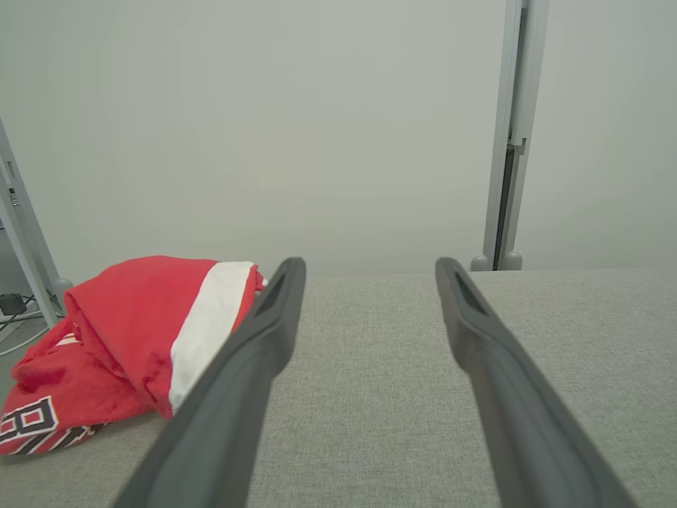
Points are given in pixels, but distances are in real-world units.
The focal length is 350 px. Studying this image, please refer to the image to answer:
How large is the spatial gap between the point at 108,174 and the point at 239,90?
0.33m

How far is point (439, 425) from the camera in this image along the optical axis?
24.3cm

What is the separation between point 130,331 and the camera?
26.6cm

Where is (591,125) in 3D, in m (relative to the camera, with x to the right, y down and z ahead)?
(0.527, -0.268, 0.647)

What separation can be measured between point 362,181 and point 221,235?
33.4 cm

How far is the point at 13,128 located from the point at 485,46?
3.069 ft

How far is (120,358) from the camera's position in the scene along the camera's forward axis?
0.831ft

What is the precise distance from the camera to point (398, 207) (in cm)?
74.5

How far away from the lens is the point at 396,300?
0.41m

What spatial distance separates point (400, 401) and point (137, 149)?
0.72 m

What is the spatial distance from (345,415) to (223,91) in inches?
25.06

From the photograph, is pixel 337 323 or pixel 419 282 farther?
pixel 419 282

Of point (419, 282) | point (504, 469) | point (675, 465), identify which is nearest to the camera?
point (504, 469)

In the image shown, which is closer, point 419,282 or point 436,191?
point 419,282

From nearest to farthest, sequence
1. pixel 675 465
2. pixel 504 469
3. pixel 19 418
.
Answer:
pixel 504 469 → pixel 675 465 → pixel 19 418

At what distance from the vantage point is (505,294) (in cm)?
39.6

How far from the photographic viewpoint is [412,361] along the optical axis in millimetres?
305

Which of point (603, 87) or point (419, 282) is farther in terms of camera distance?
point (603, 87)

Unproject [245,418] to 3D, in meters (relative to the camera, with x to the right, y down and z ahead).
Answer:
(-0.017, 0.031, 0.068)

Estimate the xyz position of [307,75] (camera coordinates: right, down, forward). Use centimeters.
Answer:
(-6.0, -33.9, 65.1)

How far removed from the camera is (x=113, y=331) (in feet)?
0.88

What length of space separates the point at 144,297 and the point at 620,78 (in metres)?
0.87

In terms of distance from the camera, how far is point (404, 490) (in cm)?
20.8
